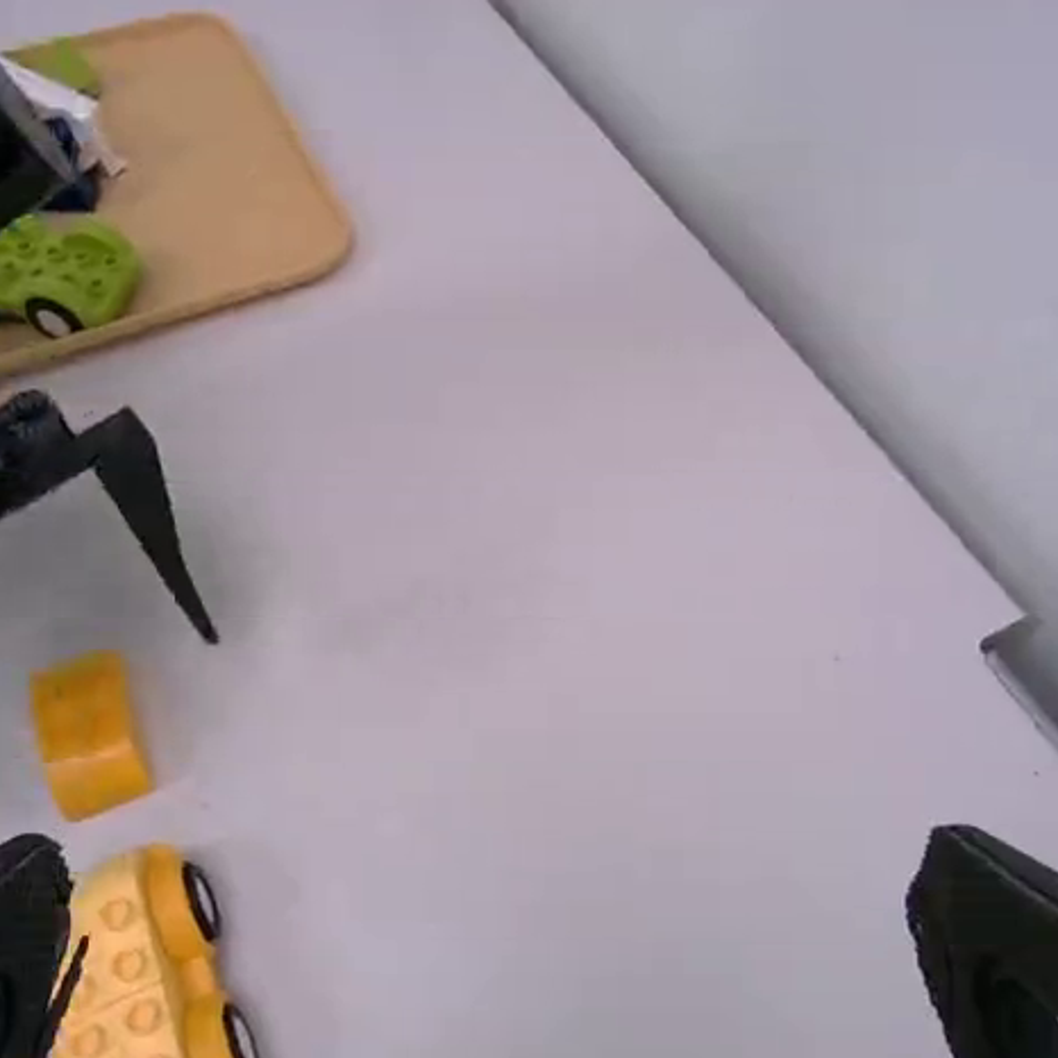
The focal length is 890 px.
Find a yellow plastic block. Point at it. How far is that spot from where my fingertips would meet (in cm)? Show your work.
Where the fingertips would meet: at (497, 882), depth: about 9.5 cm
Yellow plastic block: at (87, 736), depth: about 32.4 cm
Ahead = object depth - fingertip depth = 32.4 - 9.5 = 22.9 cm
Right of the fingertips: about -14.8 cm
Down from the fingertips: about 3.1 cm
Total distance = sqrt(ahead^2 + right^2 + down^2) = sqrt(22.9^2 + (-14.8)^2 + 3.1^2) = 27.4 cm
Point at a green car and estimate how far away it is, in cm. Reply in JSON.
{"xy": [46, 273], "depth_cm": 44.0}
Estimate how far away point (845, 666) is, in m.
0.372
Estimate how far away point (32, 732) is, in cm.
34.7
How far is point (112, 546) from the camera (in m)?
0.391
